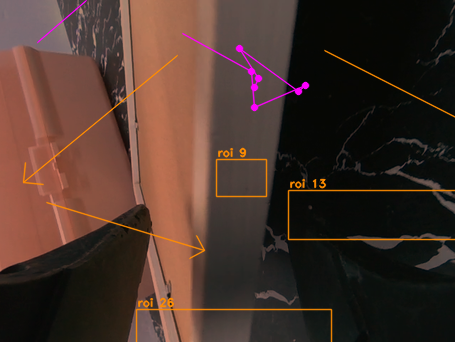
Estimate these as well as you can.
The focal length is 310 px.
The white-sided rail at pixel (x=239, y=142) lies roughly 73 millimetres from the fingertips.
